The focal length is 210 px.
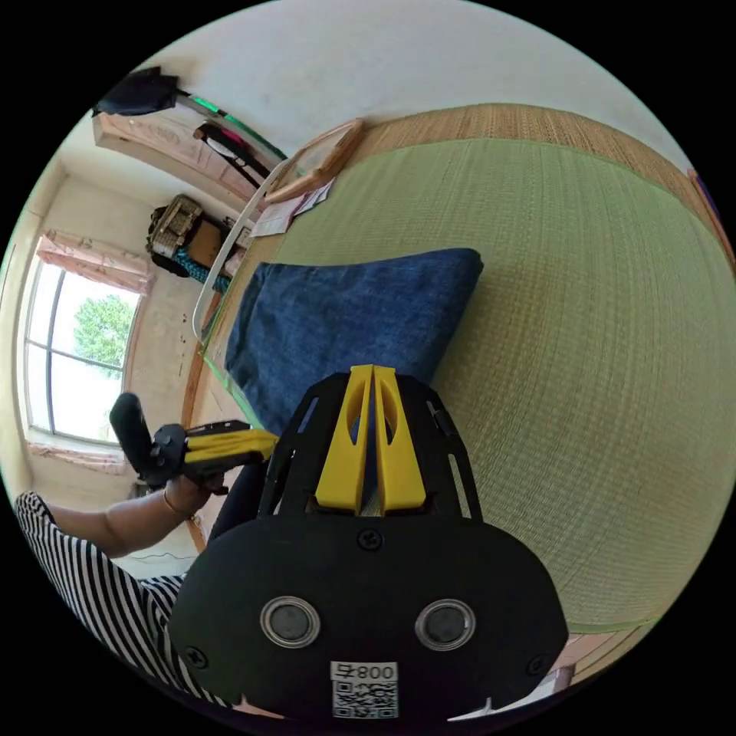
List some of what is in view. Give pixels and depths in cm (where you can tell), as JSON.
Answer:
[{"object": "white rail", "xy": [229, 244], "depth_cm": 86.2}, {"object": "jeans", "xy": [346, 323]}]

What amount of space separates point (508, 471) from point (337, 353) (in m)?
0.304

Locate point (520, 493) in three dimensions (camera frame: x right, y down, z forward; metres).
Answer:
(0.192, 0.151, 0.211)

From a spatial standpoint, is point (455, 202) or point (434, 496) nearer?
point (434, 496)

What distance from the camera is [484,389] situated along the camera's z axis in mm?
267

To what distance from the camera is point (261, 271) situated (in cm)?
49.4

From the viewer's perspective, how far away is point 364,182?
1.716ft

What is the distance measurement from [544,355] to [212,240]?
3.427 meters

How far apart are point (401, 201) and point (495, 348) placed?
0.436m

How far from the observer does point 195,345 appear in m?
3.028

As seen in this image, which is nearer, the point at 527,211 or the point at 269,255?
the point at 527,211

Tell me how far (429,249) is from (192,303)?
4.053m

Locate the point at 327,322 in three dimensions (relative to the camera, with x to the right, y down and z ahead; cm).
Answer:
(-7.5, -9.3, 36.5)

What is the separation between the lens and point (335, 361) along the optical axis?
0.342 meters

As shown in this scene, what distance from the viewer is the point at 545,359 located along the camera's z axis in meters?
0.231

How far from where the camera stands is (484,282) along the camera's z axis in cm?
29.7

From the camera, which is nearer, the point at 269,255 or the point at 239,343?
the point at 239,343

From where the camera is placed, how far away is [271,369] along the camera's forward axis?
43.0cm
